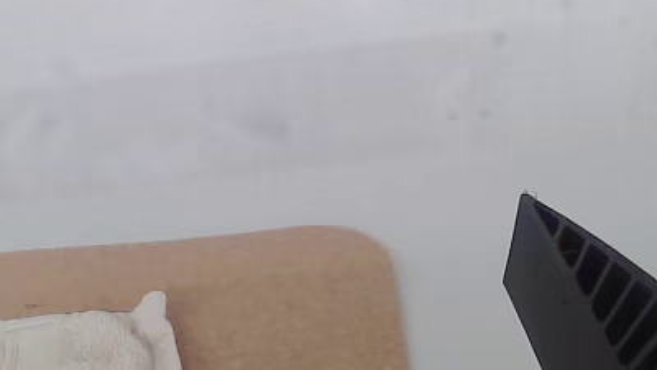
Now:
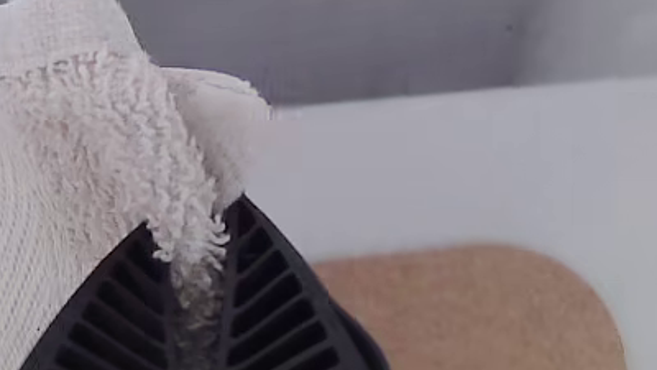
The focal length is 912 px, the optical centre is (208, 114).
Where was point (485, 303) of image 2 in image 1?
[306, 248]
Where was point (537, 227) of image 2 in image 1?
[349, 220]
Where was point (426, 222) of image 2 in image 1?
[281, 221]
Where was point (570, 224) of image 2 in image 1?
[371, 218]
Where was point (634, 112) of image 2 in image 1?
[430, 167]
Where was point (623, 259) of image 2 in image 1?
[404, 232]
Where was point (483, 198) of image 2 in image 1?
[318, 210]
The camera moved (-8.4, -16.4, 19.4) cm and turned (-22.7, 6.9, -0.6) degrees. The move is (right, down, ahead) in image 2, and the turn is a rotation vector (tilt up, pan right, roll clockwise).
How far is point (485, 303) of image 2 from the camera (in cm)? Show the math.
Match in image 1: (306, 248)
Lens distortion: too large to triangulate
Estimated depth: about 24.3 cm
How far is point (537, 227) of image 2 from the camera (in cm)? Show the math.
Match in image 1: (349, 220)
Lens distortion: too large to triangulate
Estimated depth: about 26.1 cm
